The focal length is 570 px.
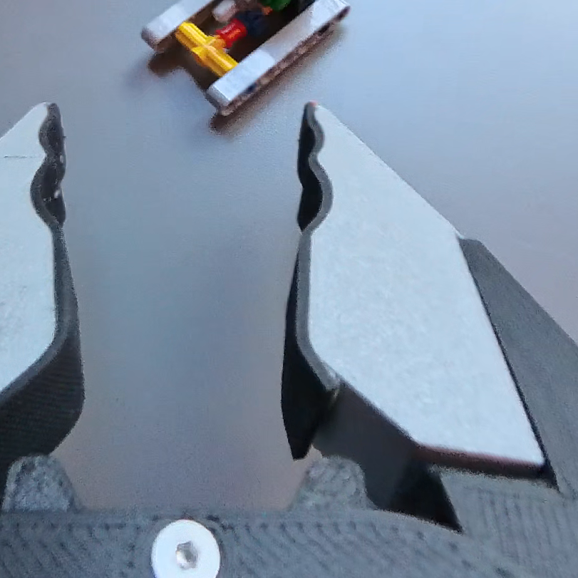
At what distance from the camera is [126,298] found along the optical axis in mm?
166

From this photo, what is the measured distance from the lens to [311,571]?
0.057 meters

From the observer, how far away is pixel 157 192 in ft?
0.561

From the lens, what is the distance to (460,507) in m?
0.068

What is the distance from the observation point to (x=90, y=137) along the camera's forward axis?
17.3cm

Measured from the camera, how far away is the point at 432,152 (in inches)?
6.88

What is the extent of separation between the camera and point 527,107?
0.583 ft

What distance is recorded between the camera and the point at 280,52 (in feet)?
0.555

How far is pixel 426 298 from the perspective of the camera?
88mm

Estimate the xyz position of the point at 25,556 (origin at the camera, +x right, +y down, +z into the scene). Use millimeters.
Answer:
(-24, 22, 53)
